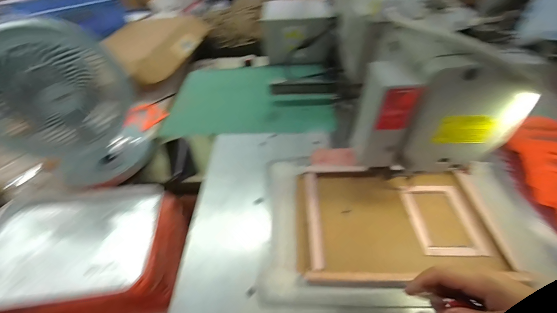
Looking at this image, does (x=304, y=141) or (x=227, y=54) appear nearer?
(x=304, y=141)

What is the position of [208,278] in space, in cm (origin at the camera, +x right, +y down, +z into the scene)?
(-10.3, 17.8, 36.8)

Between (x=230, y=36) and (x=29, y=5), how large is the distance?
848 millimetres

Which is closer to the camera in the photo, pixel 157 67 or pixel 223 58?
pixel 157 67

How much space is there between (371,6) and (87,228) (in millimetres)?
595

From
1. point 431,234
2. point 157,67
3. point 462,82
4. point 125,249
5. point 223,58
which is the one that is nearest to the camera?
point 462,82

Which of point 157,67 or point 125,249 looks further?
point 157,67

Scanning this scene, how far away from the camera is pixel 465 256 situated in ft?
1.189

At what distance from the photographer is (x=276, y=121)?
64.7cm

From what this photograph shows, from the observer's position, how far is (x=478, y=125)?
0.274 metres

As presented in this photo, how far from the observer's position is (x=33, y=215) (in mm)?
439

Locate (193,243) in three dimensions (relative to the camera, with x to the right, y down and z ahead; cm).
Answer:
(-13.6, 13.8, 40.0)

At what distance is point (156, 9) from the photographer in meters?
1.145

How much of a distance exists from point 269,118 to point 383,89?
412 mm

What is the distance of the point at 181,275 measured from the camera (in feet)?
1.211

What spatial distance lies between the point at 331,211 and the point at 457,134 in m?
0.212

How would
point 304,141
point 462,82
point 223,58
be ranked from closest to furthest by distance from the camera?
point 462,82 < point 304,141 < point 223,58

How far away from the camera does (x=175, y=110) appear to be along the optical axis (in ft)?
2.323

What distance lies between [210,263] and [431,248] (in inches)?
13.08

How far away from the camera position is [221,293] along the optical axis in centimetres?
35.4

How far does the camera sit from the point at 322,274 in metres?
0.346

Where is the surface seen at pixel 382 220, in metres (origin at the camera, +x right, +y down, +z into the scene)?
(0.169, 0.104, 0.411)

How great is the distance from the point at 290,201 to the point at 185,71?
806mm
